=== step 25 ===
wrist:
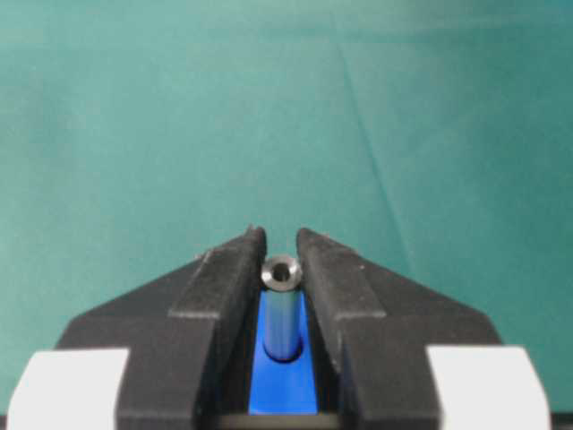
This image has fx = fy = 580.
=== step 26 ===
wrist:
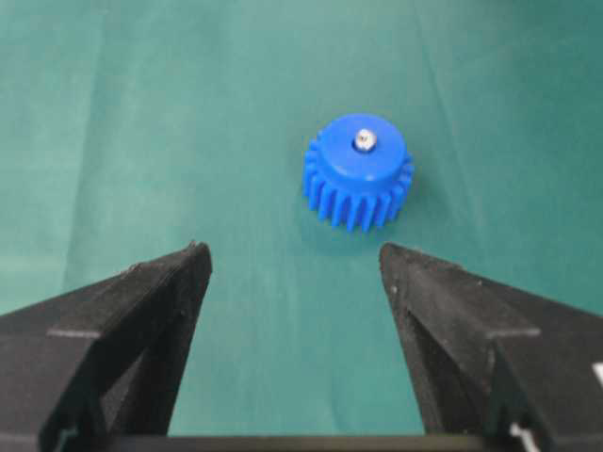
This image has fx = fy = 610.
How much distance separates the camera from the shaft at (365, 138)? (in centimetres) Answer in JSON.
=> {"estimate_cm": 35.2}
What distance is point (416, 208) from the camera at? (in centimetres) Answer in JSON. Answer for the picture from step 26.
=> {"estimate_cm": 38.9}
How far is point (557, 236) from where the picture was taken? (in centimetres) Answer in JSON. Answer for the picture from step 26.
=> {"estimate_cm": 38.5}
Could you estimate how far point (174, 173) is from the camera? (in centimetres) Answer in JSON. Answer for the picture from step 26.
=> {"estimate_cm": 38.8}
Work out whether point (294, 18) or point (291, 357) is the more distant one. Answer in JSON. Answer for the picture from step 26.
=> {"estimate": "point (294, 18)"}
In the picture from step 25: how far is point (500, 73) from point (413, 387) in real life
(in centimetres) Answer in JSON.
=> {"estimate_cm": 32.4}
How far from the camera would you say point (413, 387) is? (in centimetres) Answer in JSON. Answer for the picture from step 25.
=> {"estimate_cm": 7.0}
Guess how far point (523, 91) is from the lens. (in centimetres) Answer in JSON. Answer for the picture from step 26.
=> {"estimate_cm": 45.2}
